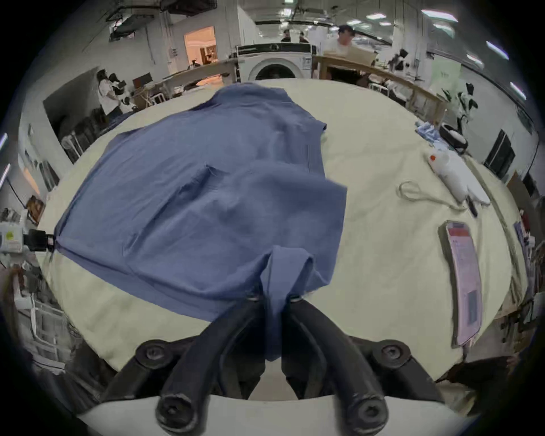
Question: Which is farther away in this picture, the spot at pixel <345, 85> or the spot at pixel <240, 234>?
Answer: spot at pixel <345, 85>

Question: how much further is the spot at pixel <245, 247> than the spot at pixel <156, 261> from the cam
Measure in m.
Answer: 0.056

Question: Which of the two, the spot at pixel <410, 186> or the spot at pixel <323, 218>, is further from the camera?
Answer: spot at pixel <410, 186>

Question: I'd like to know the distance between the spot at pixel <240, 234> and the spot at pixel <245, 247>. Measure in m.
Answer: 0.017

